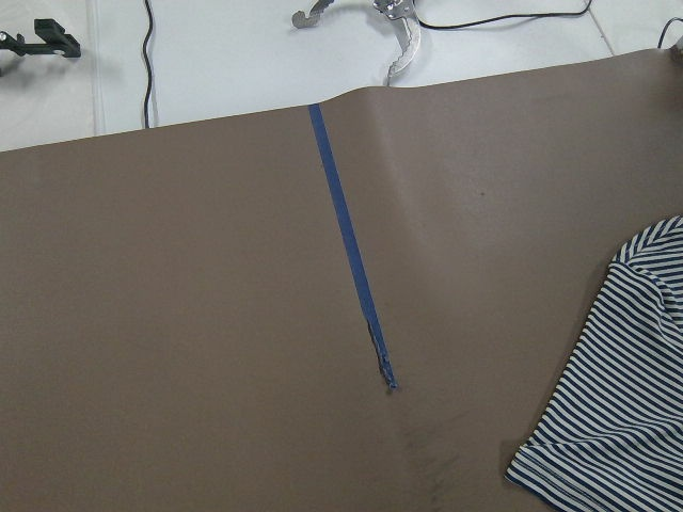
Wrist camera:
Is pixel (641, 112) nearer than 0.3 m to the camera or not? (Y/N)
N
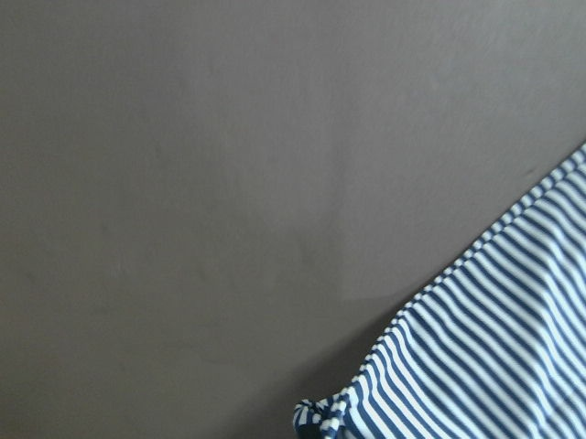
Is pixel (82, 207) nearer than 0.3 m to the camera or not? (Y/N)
Y
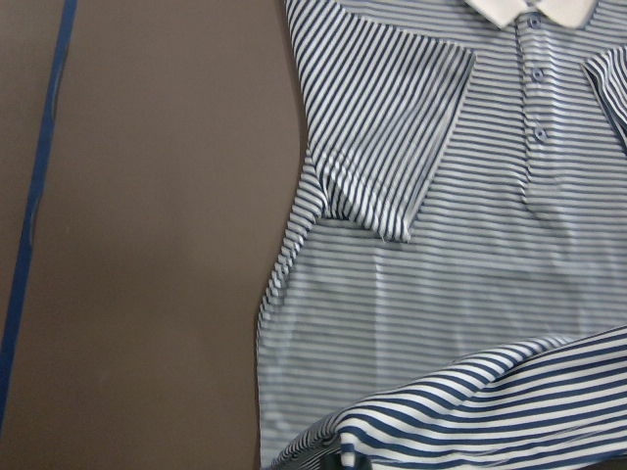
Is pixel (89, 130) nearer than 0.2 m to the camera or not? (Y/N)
N
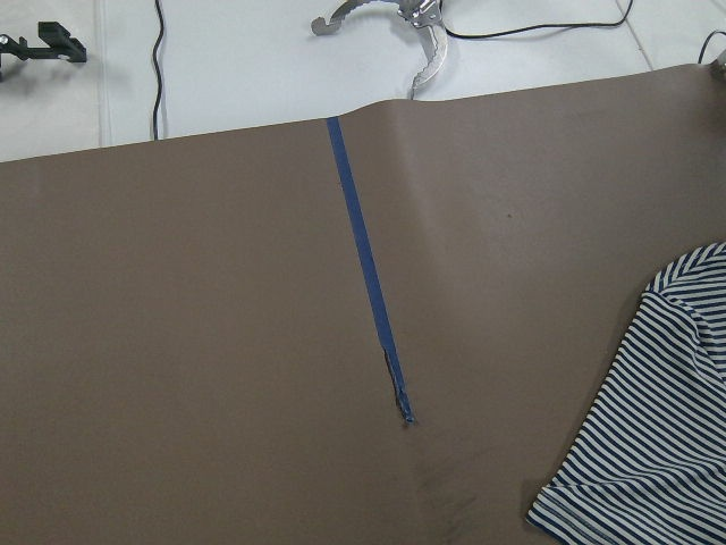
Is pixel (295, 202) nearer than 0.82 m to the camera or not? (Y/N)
Y
